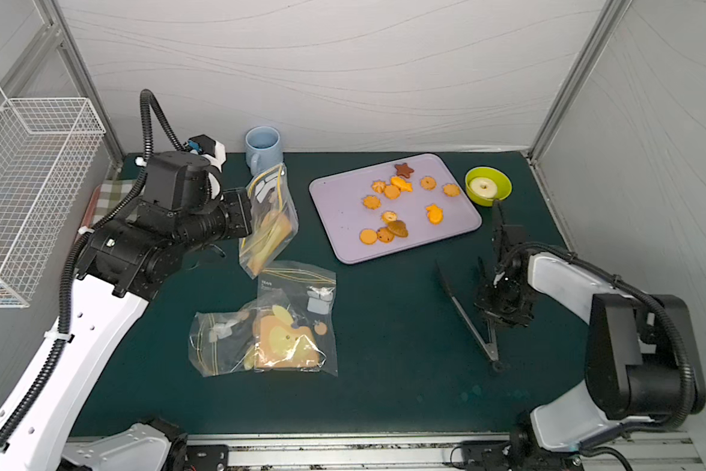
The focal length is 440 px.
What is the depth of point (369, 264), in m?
0.99
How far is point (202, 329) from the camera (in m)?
0.88
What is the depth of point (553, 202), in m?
1.21
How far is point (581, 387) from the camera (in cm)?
55.1
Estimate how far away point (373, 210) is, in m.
1.11
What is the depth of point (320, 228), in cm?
108.9
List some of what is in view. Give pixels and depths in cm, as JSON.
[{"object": "clear zip bag with duck", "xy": [268, 334], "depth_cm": 86.1}]
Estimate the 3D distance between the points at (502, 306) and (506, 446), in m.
0.23
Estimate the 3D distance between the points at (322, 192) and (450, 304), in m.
0.41
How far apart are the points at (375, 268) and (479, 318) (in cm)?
23.8
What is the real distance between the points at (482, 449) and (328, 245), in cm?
49.9
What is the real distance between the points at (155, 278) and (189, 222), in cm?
10.1
